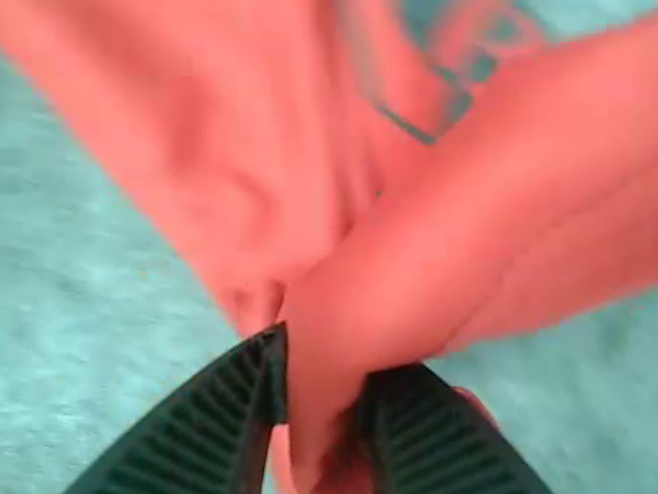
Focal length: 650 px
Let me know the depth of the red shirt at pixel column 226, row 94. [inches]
7.9 inches
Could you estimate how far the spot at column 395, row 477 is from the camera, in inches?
3.6 inches
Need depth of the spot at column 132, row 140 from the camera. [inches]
8.0 inches
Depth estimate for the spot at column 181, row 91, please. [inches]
7.9 inches
